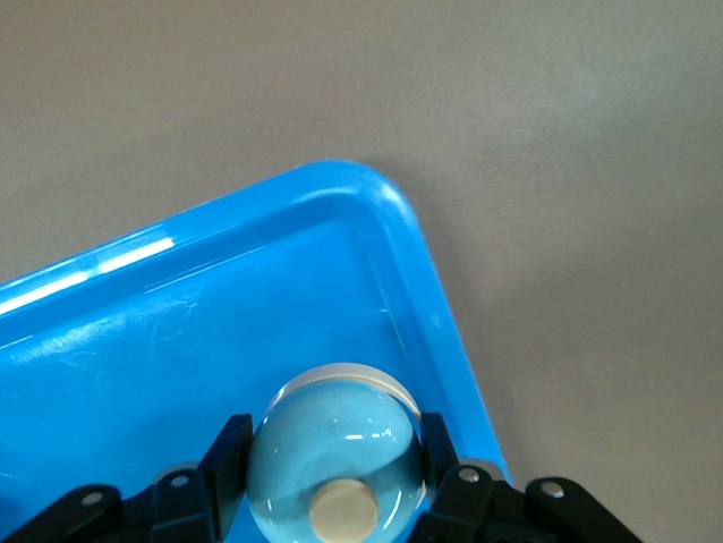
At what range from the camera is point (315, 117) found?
0.693ft

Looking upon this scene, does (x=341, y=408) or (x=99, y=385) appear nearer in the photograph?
(x=341, y=408)

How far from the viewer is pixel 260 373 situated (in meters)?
0.222

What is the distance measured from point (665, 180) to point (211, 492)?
0.776 feet

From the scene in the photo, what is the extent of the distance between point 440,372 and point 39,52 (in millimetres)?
241

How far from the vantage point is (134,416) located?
0.737ft

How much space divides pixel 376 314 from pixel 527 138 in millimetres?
113

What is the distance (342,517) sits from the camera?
12.1 centimetres

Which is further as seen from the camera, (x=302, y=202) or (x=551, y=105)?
(x=551, y=105)

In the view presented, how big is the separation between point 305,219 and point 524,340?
12.5 cm

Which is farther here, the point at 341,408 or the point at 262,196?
the point at 262,196

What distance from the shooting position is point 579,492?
103mm

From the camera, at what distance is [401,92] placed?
0.210 m

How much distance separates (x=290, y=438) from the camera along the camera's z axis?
129mm

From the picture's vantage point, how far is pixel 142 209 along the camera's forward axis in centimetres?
21.7

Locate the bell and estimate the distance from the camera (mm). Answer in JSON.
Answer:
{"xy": [332, 434], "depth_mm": 128}

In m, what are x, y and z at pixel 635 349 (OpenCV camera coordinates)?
(0.140, 0.040, 0.221)

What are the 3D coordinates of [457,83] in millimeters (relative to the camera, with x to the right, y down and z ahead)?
(46, -90, 209)
